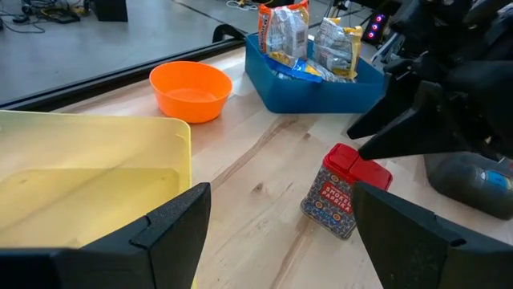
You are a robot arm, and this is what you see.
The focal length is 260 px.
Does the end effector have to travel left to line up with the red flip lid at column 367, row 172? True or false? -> false
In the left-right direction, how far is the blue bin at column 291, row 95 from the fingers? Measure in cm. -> About 4.2cm to the right, I think.
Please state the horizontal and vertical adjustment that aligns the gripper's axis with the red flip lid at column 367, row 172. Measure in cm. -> It's 9.6cm to the right and 5.4cm down in the gripper's frame.
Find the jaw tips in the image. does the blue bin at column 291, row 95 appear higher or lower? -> In the image, the blue bin at column 291, row 95 appears higher than the jaw tips.
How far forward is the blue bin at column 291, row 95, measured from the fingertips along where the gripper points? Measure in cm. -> It's 33.7cm.
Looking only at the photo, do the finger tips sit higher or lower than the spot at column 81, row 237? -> In the photo, the finger tips appear higher than the spot at column 81, row 237.
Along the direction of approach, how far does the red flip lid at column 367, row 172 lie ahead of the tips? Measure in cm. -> About 13.4cm along the axis.
